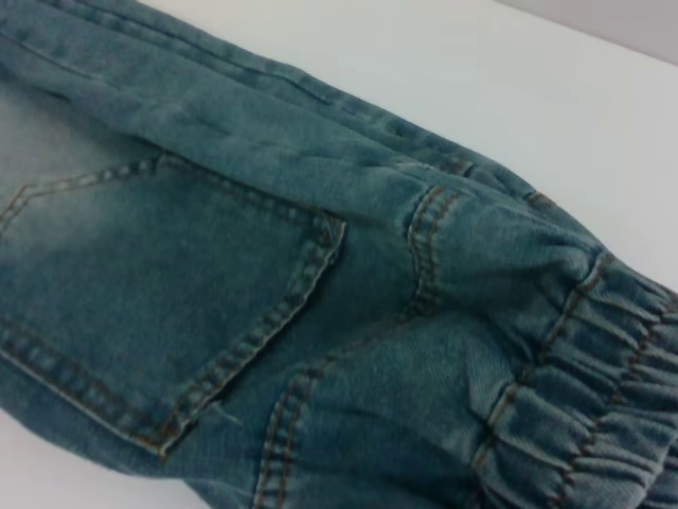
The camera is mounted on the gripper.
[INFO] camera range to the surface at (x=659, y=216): 0.268 metres.
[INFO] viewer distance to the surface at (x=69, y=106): 0.331 metres.
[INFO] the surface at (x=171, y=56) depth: 0.339 metres.
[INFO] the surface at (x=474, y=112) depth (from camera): 0.306 metres.
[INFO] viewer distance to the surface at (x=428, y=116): 0.307 metres.
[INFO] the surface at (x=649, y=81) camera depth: 0.306 metres.
